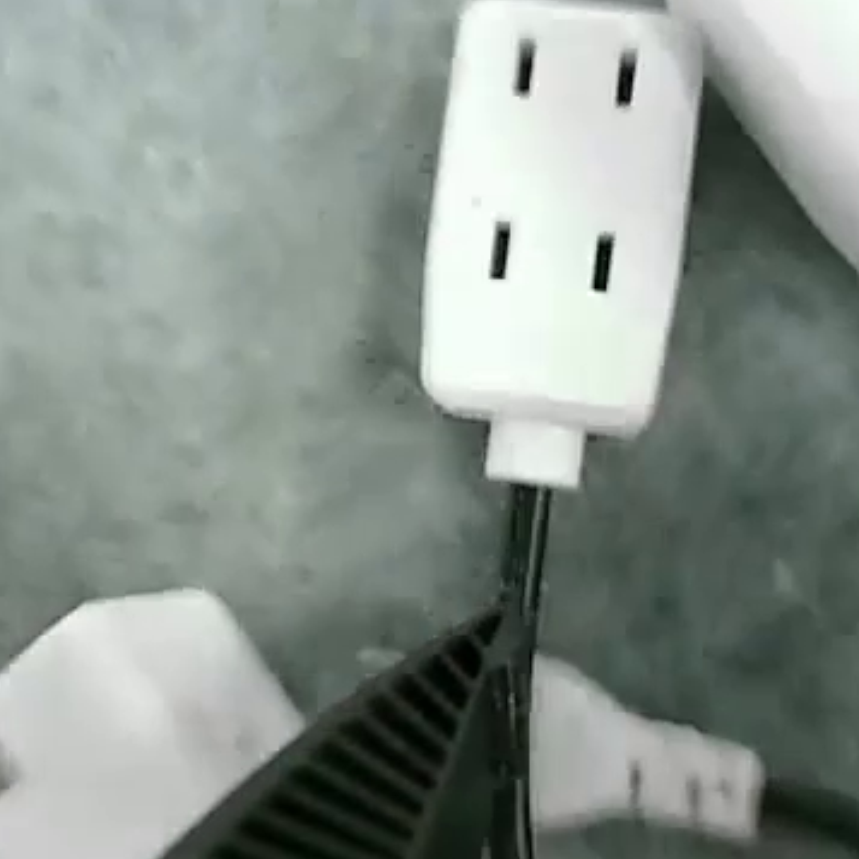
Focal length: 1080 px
What's the minimum gripper opening that fits around the plug at (x=557, y=227)? Round it. Tell me briefly.

It's about 3 cm across.

Length of the plug at (x=557, y=227)? Round it. Tell me briefly.

I'd say 6 cm.

Work out how far the plug at (x=557, y=227) is from the camera's viewpoint. Round it. Tell me briefly.

Roughly 13 cm from the viewpoint.

